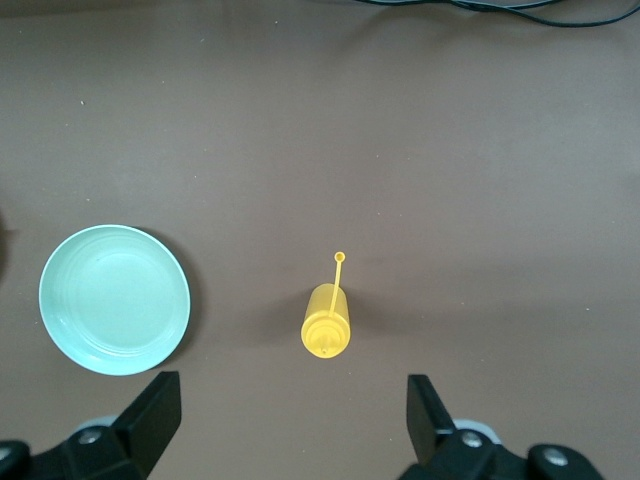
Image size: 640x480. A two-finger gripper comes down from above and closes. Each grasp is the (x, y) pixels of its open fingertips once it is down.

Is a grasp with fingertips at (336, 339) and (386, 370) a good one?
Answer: No

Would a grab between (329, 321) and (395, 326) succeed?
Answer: No

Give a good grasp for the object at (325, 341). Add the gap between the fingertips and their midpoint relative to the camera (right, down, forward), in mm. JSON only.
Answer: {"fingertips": [[293, 325], [358, 330]], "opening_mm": 67, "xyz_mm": [4, 87, 391]}

